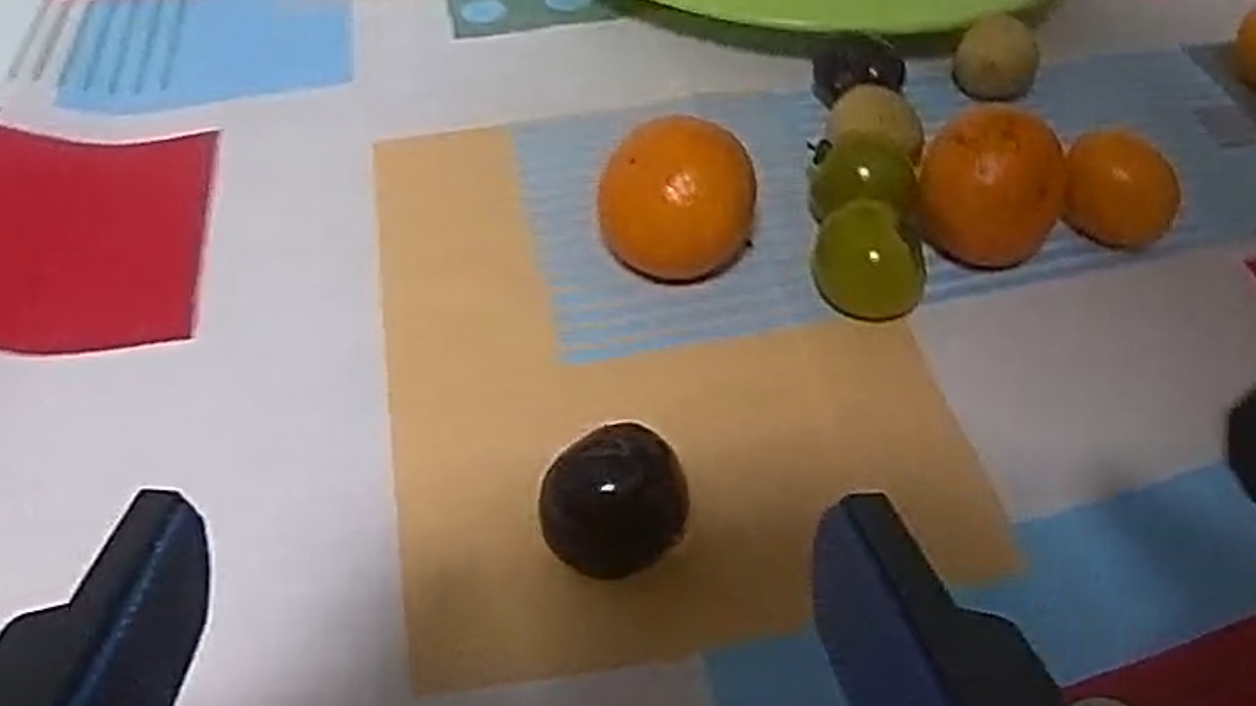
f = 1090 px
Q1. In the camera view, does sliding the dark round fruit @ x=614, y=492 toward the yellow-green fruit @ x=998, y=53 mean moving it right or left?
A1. right

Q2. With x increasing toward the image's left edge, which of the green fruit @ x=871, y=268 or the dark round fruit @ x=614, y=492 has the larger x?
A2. the dark round fruit

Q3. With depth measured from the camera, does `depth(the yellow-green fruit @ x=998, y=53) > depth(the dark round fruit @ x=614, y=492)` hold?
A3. yes

